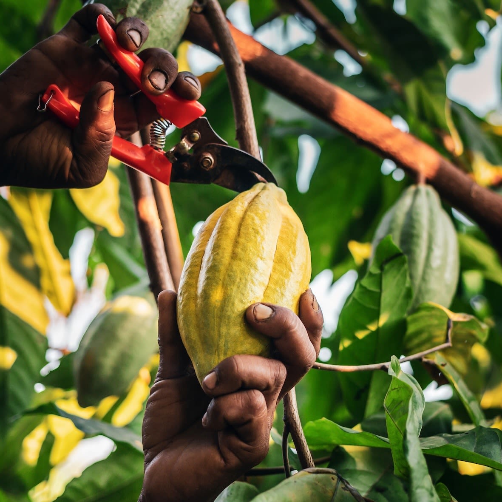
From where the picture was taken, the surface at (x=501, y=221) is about 1037 millimeters away.
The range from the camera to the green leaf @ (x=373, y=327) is 859 millimeters.
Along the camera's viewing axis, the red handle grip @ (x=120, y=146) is 715 millimeters out.
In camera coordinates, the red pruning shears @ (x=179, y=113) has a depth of 699 millimeters.
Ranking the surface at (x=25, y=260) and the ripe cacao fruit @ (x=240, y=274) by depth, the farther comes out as the surface at (x=25, y=260).
